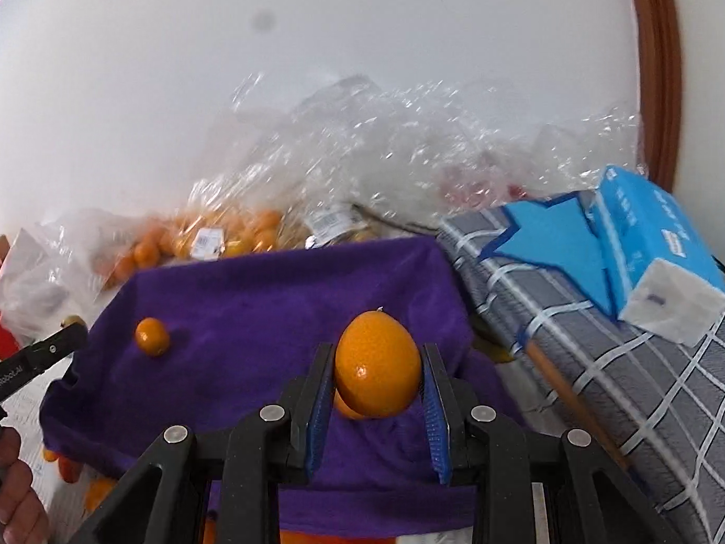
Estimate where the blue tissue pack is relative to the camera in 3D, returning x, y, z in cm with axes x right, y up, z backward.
(16.2, 0.9, -13.7)
